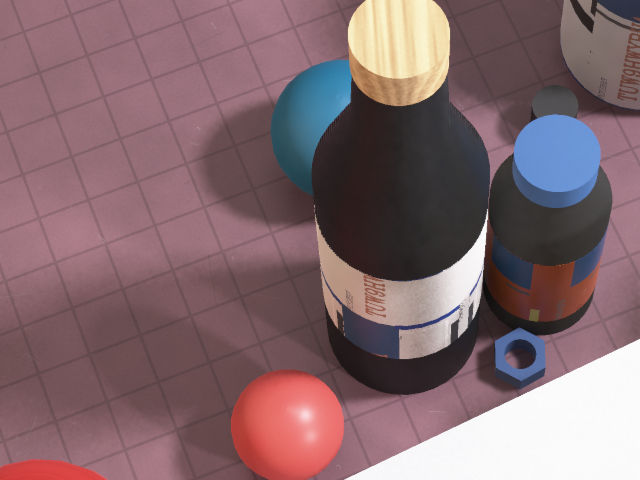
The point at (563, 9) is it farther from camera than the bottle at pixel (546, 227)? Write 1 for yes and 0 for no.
1
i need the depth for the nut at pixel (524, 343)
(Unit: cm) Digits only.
79.8
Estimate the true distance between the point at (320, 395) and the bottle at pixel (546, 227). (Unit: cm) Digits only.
10.8
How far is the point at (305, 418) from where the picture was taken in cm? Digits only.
75.2
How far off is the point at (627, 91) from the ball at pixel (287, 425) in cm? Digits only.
20.1
